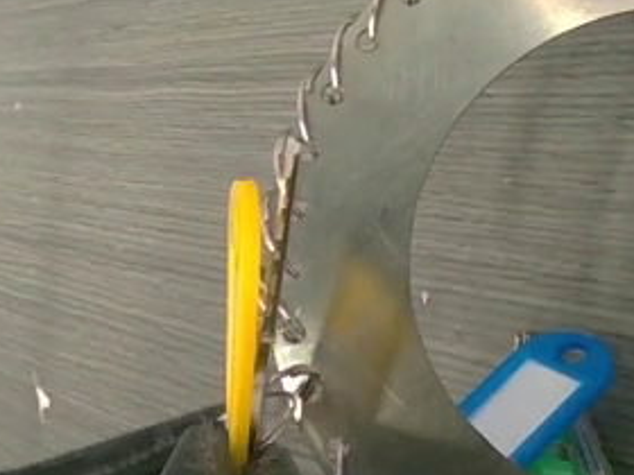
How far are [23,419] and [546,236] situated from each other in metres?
0.252

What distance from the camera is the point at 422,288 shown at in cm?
25.6

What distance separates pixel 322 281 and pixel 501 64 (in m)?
0.055

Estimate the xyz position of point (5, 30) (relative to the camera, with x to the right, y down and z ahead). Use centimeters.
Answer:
(-13.7, -9.0, 43.4)

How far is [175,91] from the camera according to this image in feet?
1.120

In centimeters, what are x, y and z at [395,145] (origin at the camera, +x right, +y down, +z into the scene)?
(1.5, -1.7, 19.6)

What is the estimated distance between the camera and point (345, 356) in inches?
7.32

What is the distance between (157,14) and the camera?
1.158 feet

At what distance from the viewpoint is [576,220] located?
22.7 centimetres

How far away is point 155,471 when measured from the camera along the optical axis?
6.57 inches

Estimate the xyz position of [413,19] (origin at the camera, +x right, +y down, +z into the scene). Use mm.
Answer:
(18, -42, 197)

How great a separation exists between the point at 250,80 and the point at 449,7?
4.92 inches

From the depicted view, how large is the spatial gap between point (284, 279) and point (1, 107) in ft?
0.935

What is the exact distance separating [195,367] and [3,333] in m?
0.136

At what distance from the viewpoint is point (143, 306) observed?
1.125ft

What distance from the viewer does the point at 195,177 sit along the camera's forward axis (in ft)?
1.078

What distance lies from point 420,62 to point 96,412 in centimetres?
21.5

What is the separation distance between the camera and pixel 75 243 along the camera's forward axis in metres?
0.378
